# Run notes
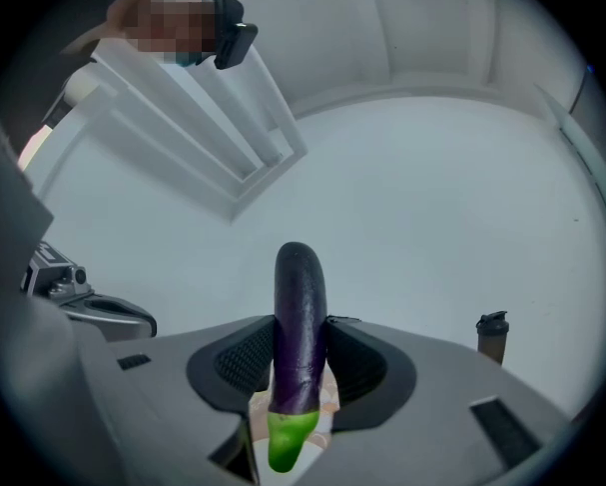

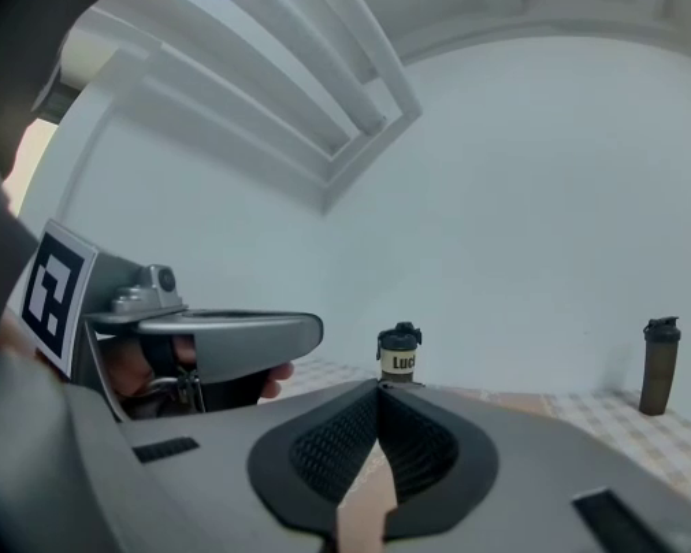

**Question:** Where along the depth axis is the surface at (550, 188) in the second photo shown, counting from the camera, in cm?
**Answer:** 42.3 centimeters

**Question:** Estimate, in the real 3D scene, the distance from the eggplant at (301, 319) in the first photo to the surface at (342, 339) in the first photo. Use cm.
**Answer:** 3.1 centimeters

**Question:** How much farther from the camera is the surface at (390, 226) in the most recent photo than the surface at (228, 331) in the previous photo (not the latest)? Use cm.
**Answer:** 69.5 centimeters

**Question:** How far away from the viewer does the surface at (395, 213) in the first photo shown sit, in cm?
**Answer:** 54.9 centimeters

